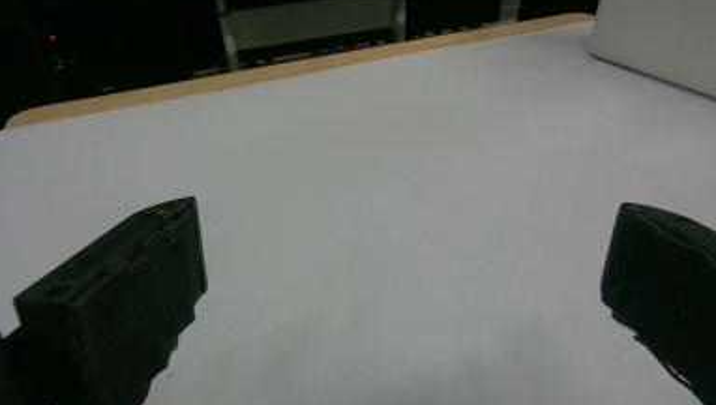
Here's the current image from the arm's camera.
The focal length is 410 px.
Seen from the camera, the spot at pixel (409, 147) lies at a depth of 303 mm.
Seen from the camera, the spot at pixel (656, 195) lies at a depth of 250 mm.
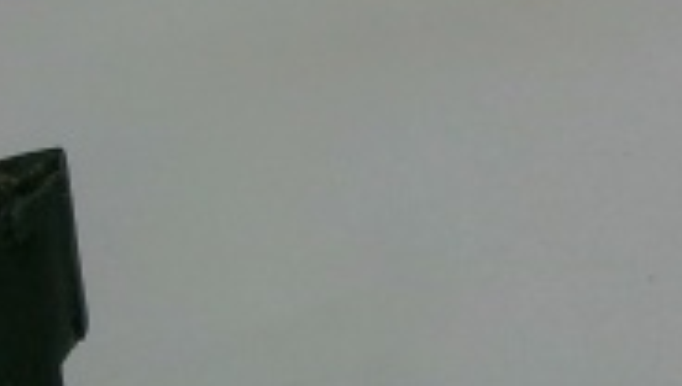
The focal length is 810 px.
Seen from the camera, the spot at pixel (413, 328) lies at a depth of 202 mm.
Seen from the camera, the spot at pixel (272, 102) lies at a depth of 280 mm.
